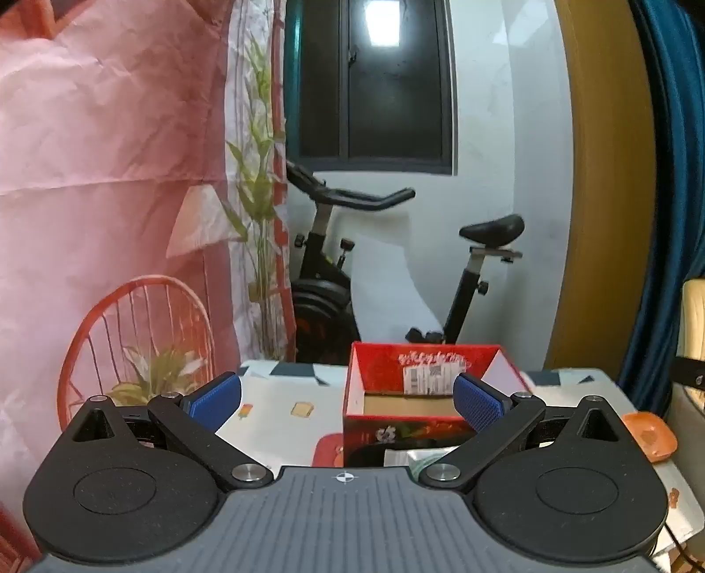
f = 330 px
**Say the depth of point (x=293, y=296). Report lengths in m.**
1.212 m or so.

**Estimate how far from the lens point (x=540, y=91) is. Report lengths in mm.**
About 843 mm.

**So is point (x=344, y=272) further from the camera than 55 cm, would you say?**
yes

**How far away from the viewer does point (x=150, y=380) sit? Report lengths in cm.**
It's 43.4 cm away.

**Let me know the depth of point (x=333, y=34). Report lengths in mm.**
Approximately 1260 mm.

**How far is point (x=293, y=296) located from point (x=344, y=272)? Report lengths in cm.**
They're about 20.9 cm apart.

